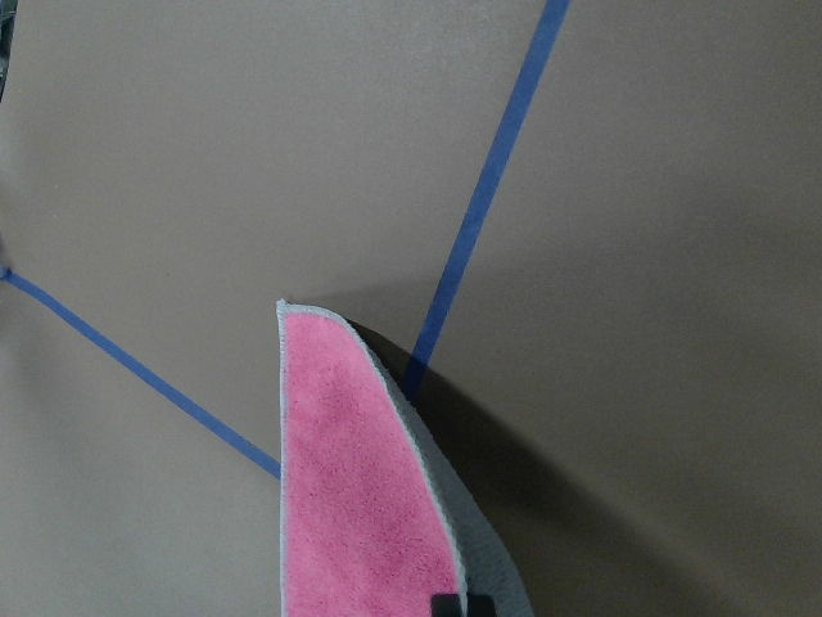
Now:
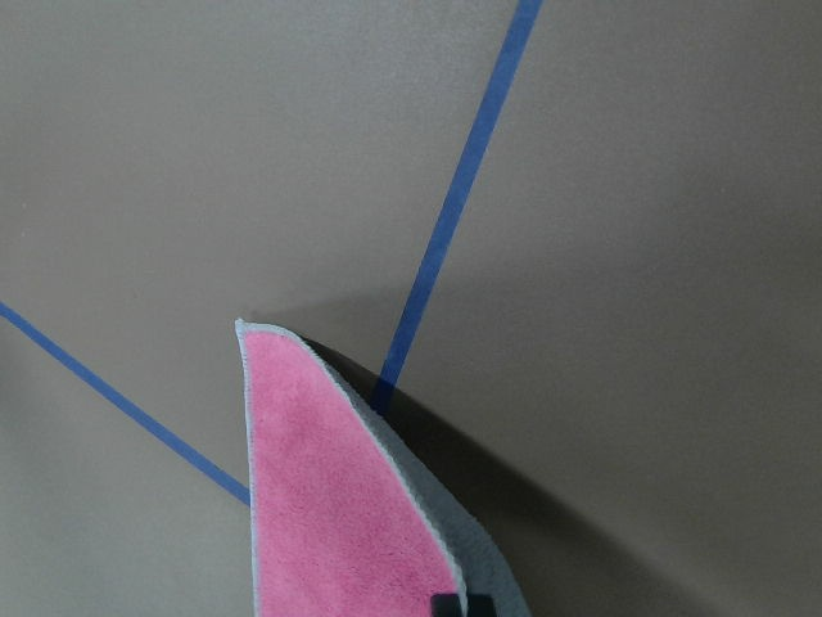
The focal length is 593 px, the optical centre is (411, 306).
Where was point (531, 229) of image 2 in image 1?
[560, 215]
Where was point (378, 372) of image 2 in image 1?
[410, 349]
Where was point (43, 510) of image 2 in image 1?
[76, 486]
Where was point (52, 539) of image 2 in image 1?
[84, 513]
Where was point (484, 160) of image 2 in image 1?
[516, 148]
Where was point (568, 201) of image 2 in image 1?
[597, 188]
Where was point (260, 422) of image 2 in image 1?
[293, 400]
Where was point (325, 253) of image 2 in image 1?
[359, 238]
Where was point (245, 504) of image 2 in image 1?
[277, 481]
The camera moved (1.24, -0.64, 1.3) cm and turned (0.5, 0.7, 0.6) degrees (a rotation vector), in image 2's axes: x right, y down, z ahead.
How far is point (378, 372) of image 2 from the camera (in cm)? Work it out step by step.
In image 1: (410, 349)
Lens distortion: small
Corrected for the turn = (410, 349) rotated by (-0.5, -0.7, -0.6) degrees = (403, 354)
Shift in x = 403 - 378 = 25 px
Pixels from centre = 403 - 411 = -8 px
Depth = (focal length · move right - pixels from centre · move ahead) / shift = (593 · 1.24 - (-8) · 1.3) / 25 = (735.32 - (-10.4)) / 25 = 745.72 / 25 = 29.8 cm
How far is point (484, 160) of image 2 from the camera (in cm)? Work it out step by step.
In image 1: (516, 148)
Lens distortion: small
Corrected for the turn = (516, 148) rotated by (-0.5, -0.7, -0.6) degrees = (507, 153)
Shift in x = 507 - 484 = 23 px
Pixels from centre = 507 - 411 = 96 px
Depth = (focal length · move right - pixels from centre · move ahead) / shift = (593 · 1.24 - 96 · 1.3) / 23 = (735.32 - 124.8) / 23 = 610.52 / 23 = 26.5 cm
